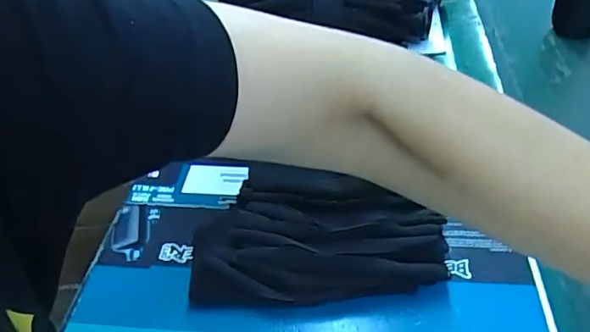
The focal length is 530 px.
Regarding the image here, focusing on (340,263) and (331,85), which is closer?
(331,85)

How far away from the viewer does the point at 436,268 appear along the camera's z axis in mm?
420

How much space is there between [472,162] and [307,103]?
3.16 inches

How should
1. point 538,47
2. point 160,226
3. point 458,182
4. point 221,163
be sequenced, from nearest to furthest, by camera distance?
point 458,182 < point 160,226 < point 221,163 < point 538,47

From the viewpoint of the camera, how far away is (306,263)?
413 mm

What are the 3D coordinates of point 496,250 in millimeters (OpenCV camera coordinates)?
(173, 73, 454)

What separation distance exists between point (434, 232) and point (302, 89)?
224mm

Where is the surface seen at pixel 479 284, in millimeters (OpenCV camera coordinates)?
(148, 95, 423)

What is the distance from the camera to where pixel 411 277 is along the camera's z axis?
0.414 meters

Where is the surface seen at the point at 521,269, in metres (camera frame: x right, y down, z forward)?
(0.186, 0.085, 0.433)

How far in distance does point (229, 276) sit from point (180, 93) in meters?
0.236

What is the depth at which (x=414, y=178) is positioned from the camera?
0.265 meters

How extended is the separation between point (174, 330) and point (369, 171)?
0.725 feet

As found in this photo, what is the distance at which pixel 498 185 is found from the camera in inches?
8.93

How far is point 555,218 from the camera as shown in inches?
8.48

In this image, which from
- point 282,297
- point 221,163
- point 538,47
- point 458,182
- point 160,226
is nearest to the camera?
point 458,182

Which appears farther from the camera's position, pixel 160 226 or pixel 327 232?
pixel 160 226

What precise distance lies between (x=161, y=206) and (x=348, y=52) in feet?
1.005

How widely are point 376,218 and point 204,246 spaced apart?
144 mm

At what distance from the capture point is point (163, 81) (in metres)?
0.203

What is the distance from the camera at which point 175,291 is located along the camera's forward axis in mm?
432

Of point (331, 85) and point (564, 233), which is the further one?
point (331, 85)

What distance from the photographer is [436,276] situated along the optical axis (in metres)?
0.421
